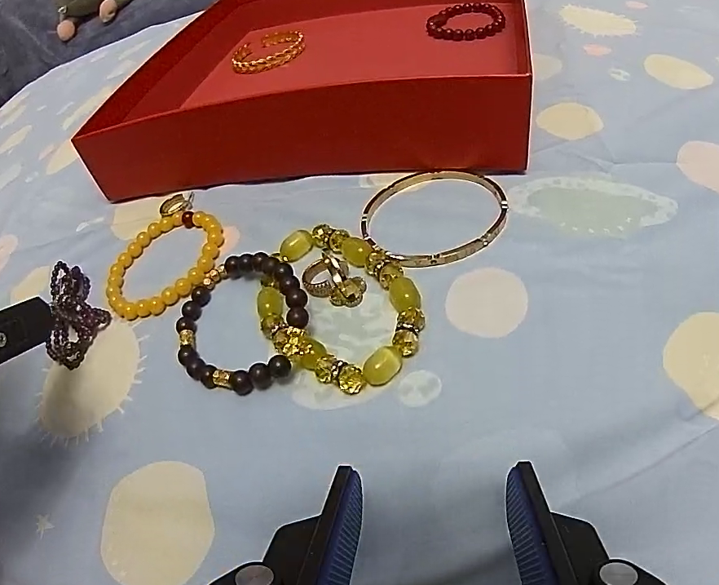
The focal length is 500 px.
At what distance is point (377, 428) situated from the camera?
0.510ft

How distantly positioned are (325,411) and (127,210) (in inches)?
7.43

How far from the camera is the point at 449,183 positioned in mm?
221

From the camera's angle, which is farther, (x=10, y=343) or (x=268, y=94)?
(x=268, y=94)

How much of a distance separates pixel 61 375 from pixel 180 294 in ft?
0.24

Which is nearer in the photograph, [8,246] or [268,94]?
[268,94]

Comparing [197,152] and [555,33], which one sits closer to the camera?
[197,152]

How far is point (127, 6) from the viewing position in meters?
0.95

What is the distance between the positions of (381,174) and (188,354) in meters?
0.12

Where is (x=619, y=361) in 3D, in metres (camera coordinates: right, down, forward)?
(0.085, 0.021, 0.149)

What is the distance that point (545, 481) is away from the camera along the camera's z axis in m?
0.13

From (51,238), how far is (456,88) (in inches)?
10.22

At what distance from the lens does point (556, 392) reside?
14.8 centimetres

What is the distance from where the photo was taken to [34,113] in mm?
495

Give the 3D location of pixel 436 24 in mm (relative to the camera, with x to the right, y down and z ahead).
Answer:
(50, -200, 336)

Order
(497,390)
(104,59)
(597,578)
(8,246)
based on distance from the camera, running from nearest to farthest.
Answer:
(597,578) → (497,390) → (8,246) → (104,59)

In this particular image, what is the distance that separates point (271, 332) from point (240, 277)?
0.04m

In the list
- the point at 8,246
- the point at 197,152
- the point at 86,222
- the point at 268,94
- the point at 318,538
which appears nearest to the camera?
the point at 318,538

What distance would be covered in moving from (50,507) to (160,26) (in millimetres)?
600

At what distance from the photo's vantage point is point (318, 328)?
0.19 metres

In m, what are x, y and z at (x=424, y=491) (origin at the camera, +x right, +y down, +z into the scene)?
(0.018, 0.058, 0.139)

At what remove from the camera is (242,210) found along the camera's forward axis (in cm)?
24.0

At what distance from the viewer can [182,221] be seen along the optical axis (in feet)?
0.81
